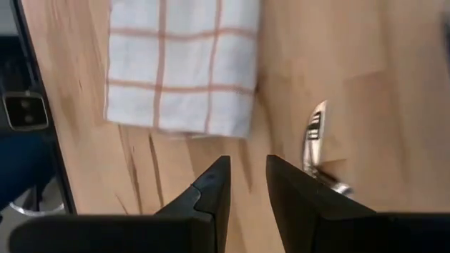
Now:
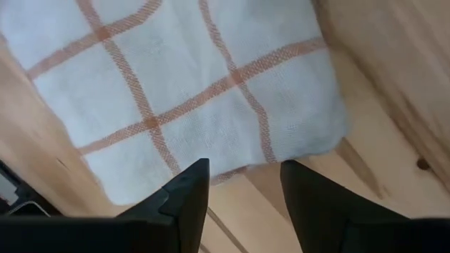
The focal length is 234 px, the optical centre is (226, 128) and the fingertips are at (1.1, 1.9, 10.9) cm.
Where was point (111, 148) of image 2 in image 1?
[130, 89]
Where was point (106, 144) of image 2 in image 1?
[129, 85]
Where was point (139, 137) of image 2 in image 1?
[148, 91]
